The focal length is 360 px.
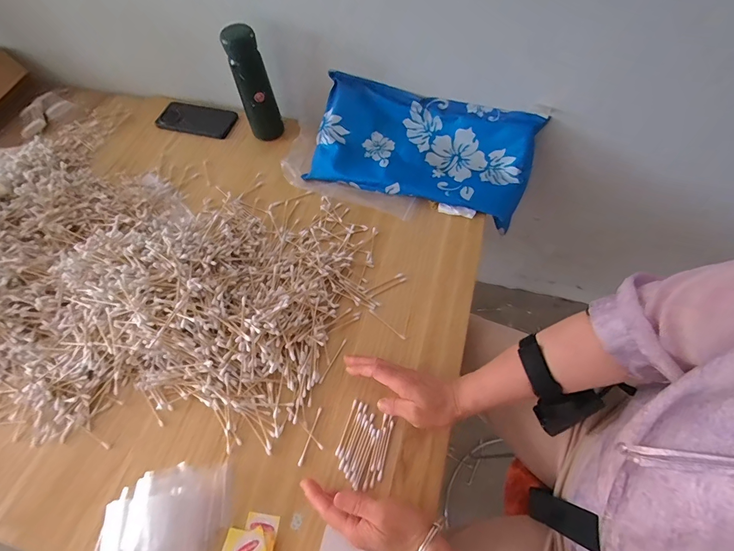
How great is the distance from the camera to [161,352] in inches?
18.26

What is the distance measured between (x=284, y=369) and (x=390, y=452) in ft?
0.56

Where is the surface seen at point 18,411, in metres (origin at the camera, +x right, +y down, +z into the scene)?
(-0.457, 0.178, 0.472)

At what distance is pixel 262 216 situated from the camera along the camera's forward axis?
609mm

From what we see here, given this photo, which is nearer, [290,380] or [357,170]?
[290,380]

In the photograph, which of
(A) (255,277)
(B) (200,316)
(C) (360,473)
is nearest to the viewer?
(C) (360,473)

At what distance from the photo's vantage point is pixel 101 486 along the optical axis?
17.25 inches

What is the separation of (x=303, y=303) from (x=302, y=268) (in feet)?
0.21

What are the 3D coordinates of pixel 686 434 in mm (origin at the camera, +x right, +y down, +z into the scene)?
(192, 96, 216)

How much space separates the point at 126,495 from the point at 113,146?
0.61 m

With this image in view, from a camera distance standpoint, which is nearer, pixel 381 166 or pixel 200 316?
pixel 200 316

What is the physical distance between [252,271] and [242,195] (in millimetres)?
187

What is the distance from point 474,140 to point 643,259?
0.41m

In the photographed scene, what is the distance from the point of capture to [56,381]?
0.47 metres

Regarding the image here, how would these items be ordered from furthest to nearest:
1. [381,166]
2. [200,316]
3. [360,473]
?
[381,166] → [200,316] → [360,473]

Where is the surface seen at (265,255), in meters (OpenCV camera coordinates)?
(-0.159, -0.031, 0.561)

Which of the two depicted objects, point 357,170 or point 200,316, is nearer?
point 200,316

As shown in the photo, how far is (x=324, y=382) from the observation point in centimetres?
48.4

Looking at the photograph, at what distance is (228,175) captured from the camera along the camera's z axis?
0.66 meters

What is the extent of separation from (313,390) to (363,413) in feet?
0.24

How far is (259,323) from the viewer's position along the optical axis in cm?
46.5

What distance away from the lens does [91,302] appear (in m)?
0.49

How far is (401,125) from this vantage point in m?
0.61
